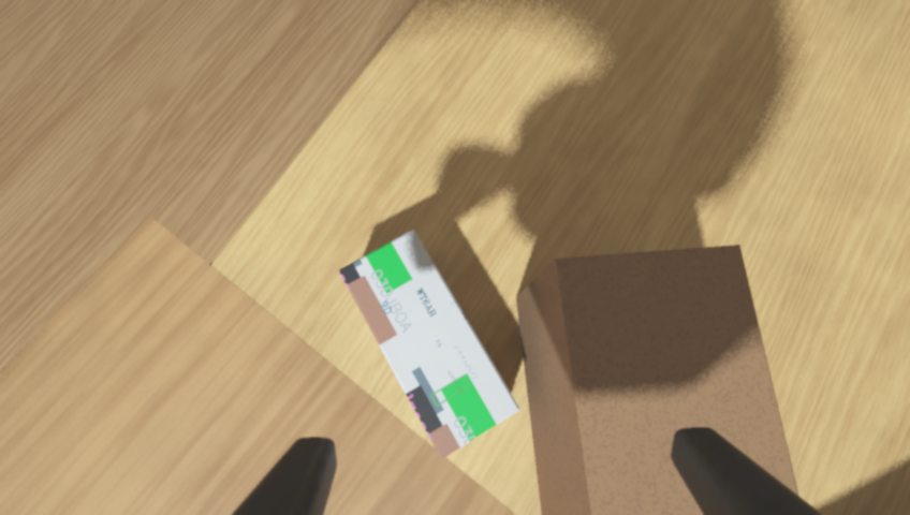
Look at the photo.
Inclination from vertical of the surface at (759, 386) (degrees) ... 90
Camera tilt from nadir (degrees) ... 14
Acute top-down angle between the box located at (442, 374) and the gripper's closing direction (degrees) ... 61
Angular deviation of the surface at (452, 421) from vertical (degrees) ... 90
